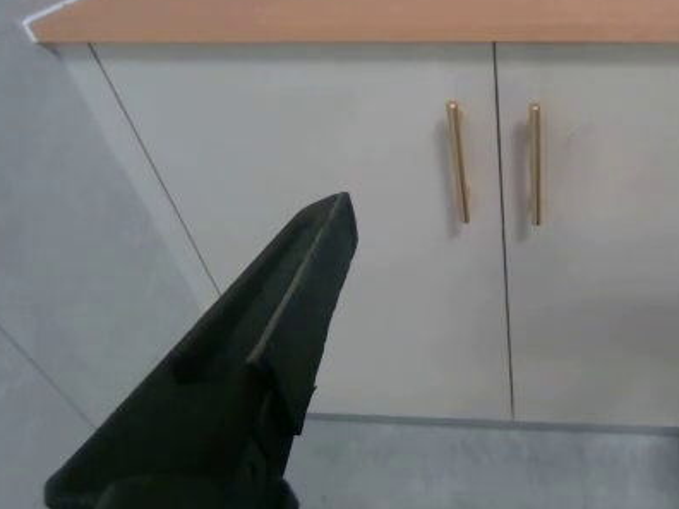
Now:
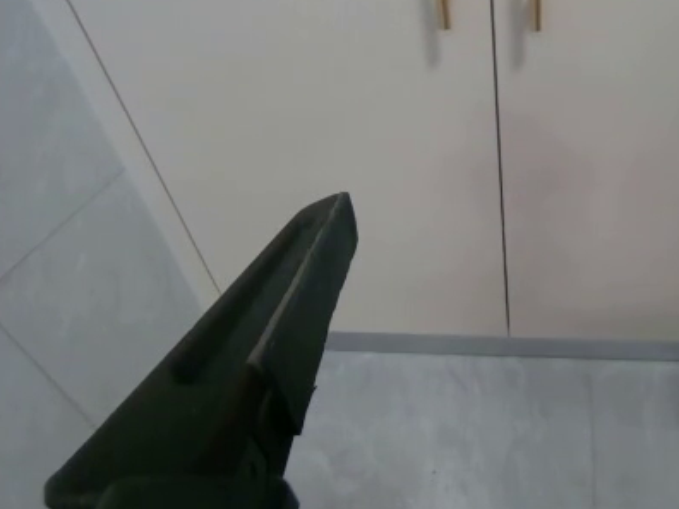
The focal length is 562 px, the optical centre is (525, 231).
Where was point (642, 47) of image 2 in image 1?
[621, 227]
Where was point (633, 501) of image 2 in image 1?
out of view
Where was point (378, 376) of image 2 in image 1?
[399, 448]
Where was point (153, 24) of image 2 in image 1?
[229, 209]
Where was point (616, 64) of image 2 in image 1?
[601, 237]
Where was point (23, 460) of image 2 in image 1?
out of view
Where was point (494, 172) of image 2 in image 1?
[502, 306]
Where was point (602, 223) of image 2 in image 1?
[592, 341]
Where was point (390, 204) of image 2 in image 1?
[415, 327]
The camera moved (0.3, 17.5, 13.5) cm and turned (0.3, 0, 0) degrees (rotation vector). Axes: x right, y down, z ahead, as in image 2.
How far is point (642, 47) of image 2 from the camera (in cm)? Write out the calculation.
Same point in image 1: (621, 227)
Lens distortion: small
With the camera's turn undone = (621, 227) rotated by (-0.3, 0, 0) degrees = (621, 230)
Shift in y = 230 − 47 = 183 px
Pixels from centre = 230 − 231 = -1 px
Depth = (focal length × move down − pixels from centre × move ahead) / shift = (562 × 17.5 − (-1) × 13.5) / 183 = (9835 − (-13.5)) / 183 = 9848.5 / 183 = 53.8 cm
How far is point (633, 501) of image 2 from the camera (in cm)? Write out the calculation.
Same point in image 1: out of view, so can't triangulate
Estimated depth ≈ 75.3 cm
